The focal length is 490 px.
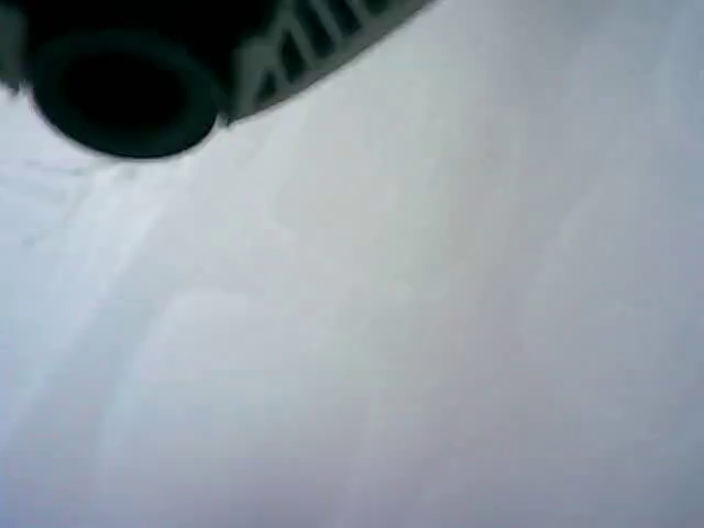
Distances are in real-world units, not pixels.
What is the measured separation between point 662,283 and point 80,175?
11.80 inches

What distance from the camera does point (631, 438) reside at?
0.877ft

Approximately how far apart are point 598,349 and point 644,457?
6.6 centimetres

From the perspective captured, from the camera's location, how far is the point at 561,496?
0.27m

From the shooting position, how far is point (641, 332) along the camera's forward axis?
263 millimetres

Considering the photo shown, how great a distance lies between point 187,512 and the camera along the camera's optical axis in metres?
0.26

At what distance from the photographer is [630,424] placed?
266 millimetres

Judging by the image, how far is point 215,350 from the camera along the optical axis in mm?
254

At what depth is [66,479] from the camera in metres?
0.26

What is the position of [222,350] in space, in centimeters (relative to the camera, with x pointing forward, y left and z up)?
(25.4, 7.2, -4.4)

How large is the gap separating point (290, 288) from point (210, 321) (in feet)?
0.14

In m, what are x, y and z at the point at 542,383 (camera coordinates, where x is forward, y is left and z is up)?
(0.262, -0.094, -0.063)

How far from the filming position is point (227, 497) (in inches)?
10.24

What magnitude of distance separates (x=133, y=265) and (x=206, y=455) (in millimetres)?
105

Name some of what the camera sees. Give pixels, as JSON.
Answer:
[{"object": "black sleeve", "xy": [121, 105]}]
